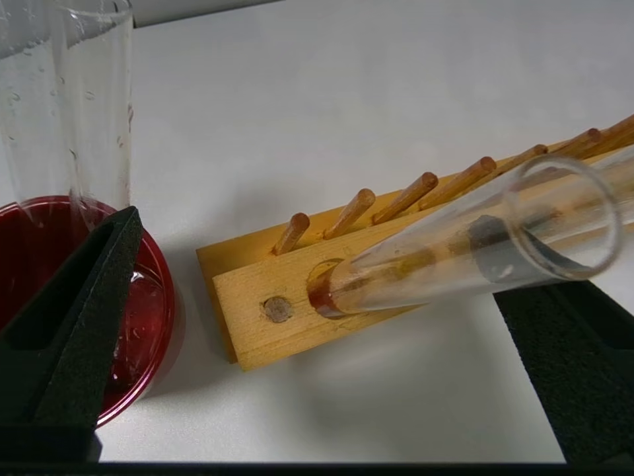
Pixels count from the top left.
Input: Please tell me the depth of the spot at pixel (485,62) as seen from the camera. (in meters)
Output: 0.308 meters
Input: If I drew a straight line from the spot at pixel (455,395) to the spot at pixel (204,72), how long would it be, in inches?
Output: 9.6 inches
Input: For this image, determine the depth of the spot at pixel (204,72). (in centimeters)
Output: 26.5 centimeters
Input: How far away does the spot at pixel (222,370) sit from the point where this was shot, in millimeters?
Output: 221 millimeters
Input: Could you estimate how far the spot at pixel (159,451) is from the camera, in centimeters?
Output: 20.6 centimeters
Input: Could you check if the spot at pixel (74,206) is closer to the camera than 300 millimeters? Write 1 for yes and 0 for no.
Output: 1
